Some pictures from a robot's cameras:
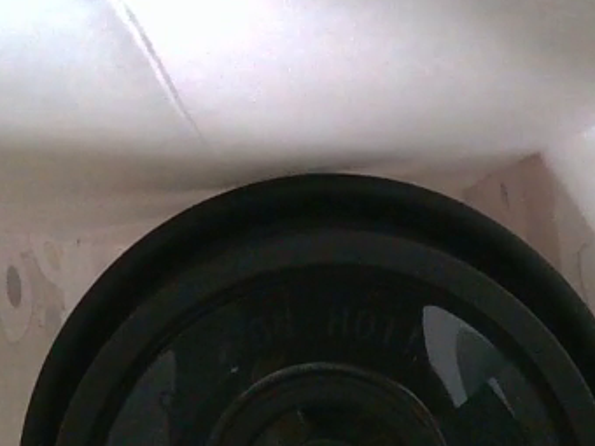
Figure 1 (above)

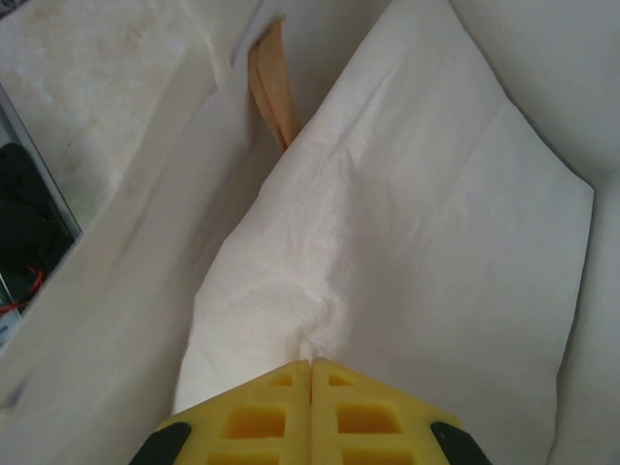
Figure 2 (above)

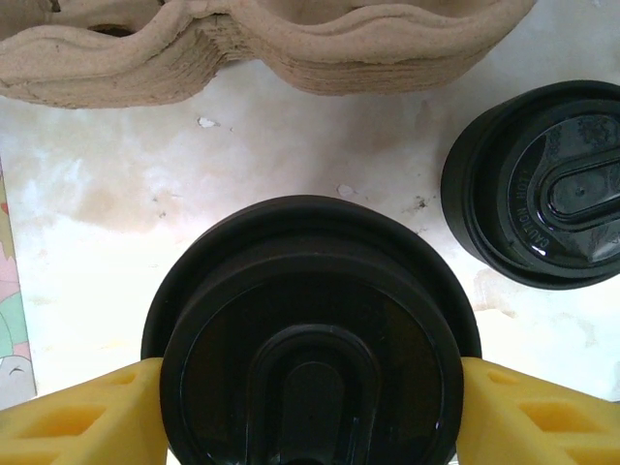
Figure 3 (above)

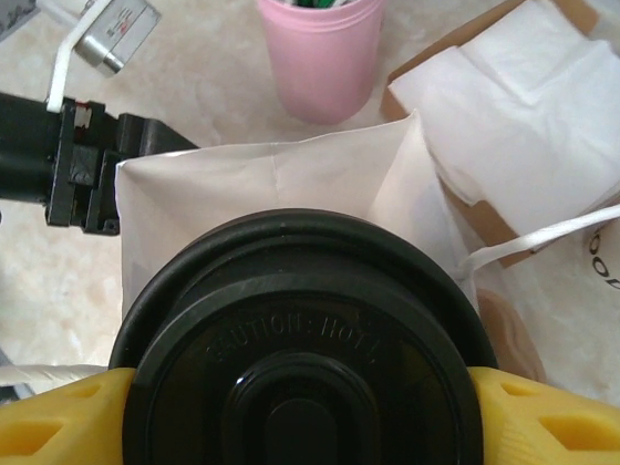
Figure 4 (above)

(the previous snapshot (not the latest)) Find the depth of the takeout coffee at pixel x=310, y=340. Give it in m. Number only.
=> 0.080
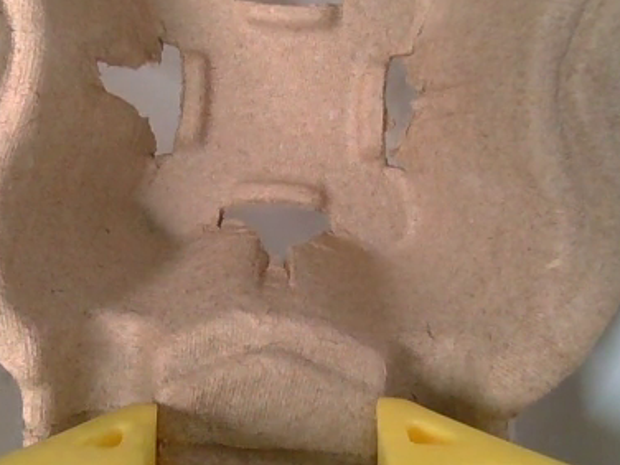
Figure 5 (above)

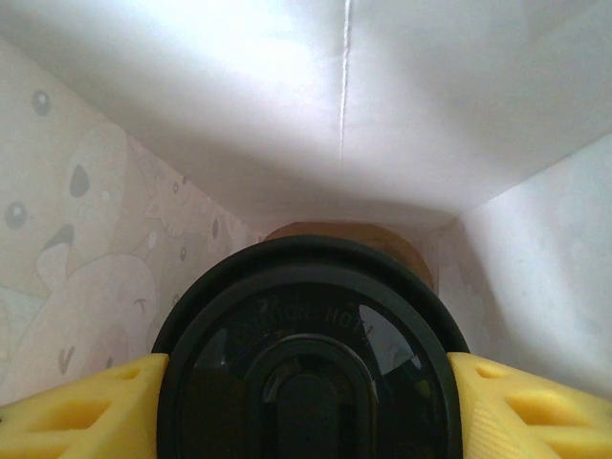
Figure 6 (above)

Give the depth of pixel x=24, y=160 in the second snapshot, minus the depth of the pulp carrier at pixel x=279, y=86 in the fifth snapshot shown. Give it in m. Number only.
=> 0.243
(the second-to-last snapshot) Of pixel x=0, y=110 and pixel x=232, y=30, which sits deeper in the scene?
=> pixel x=232, y=30
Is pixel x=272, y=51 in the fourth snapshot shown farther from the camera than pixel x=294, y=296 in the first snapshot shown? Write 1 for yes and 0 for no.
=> 1
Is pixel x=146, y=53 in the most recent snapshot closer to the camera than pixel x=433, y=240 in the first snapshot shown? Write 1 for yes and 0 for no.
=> 1
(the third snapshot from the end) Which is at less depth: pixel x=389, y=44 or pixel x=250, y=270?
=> pixel x=250, y=270
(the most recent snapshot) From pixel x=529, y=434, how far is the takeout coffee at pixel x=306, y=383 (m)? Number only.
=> 0.042
